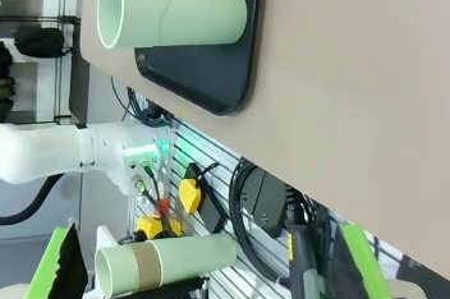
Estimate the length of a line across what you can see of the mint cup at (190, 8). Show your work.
Physical size: about 17.3 cm
Edge pixels: (97, 8), (246, 8)
Size in the image = 246 - 97 = 149 px
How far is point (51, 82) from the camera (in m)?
4.600
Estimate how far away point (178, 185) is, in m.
0.999
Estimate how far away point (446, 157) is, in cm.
31.8
